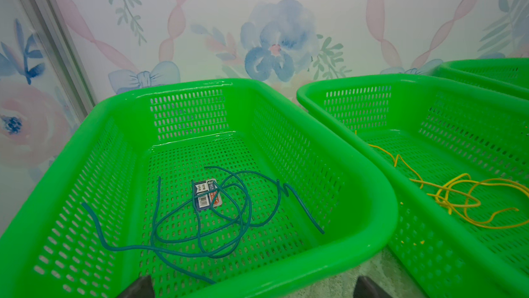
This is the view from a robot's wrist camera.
Q1. Am I, at my fingertips, closer than 13 centimetres to the small printed label at pixel (204, 186)? Answer yes or no.
A1. no

